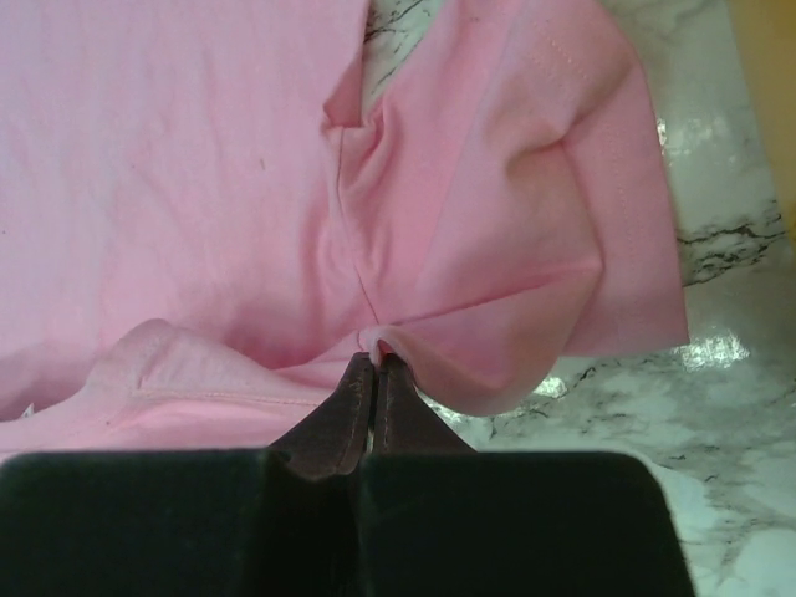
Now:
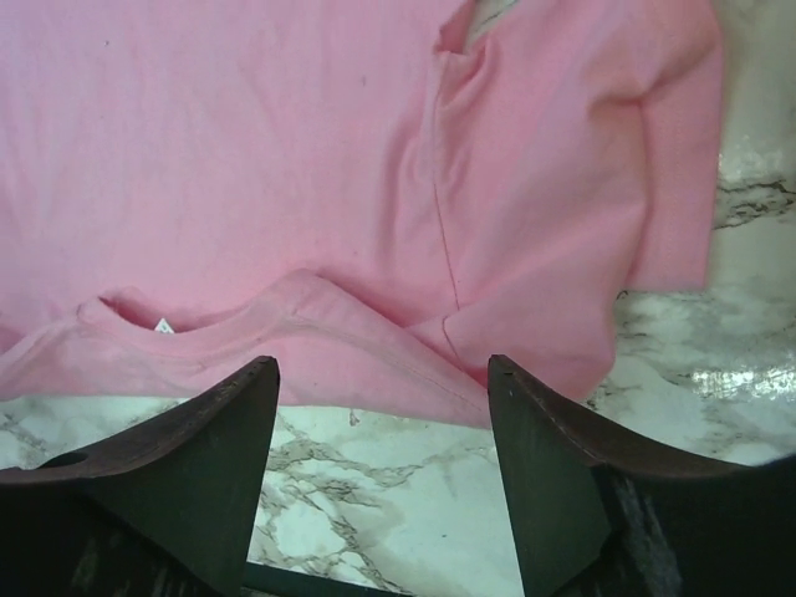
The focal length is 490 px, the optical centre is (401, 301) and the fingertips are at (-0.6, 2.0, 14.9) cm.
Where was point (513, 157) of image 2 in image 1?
[437, 230]
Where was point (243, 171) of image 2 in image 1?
[155, 274]
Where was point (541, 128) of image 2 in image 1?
[459, 197]
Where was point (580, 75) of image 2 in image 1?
[484, 133]
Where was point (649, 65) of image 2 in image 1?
[561, 105]
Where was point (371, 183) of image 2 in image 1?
[291, 277]
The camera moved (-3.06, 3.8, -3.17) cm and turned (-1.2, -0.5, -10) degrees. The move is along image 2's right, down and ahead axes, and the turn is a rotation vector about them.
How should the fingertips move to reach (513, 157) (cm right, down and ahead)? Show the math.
In image 1: (437, 230)
Lens distortion: small
With the camera's turn undone = (437, 230) rotated by (1.2, 0.5, 10) degrees = (454, 227)
Disparity in y = 227 - 157 = 70 px
Pixels from centre = 227 - 301 = -74 px
Depth = (focal length * move down - pixels from centre * move ahead) / disparity = (490 * 3.8 - (-74) * (-3.17)) / 70 = (1862 - 234.58) / 70 = 1627.42 / 70 = 23.2 cm
Right of the camera = (x - centre x) * depth / focal length = (513 - 401) * 23.2 / 490 = 5.3 cm
Down from the camera = (y - centre y) * depth / focal length = (157 - 301) * 23.2 / 490 = -6.8 cm
Offset = (right, down, depth) - fingertips = (5.3, -6.8, 23.2) - (-0.6, 2.0, 14.9) = (5.9, -8.8, 8.3) cm
Between the fingers? no
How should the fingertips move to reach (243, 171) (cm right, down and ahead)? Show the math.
In image 1: (155, 274)
Lens distortion: small
With the camera's turn undone = (155, 274) rotated by (1.2, 0.5, 10) degrees = (169, 222)
Disparity in x = 169 - 243 = -74 px
Pixels from centre = 169 - 401 = -232 px
Depth = (focal length * move right - pixels from centre * move ahead) / disparity = (490 * (-3.06) - (-232) * (-3.17)) / (-74) = (-1499.4 - 735.44) / (-74) = -2234.84 / (-74) = 30.2 cm
Right of the camera = (x - centre x) * depth / focal length = (243 - 401) * 30.2 / 490 = -9.7 cm
Down from the camera = (y - centre y) * depth / focal length = (171 - 301) * 30.2 / 490 = -8.0 cm
Offset = (right, down, depth) - fingertips = (-9.7, -8.0, 30.2) - (-0.6, 2.0, 14.9) = (-9.1, -10.0, 15.3) cm
Between the fingers? no
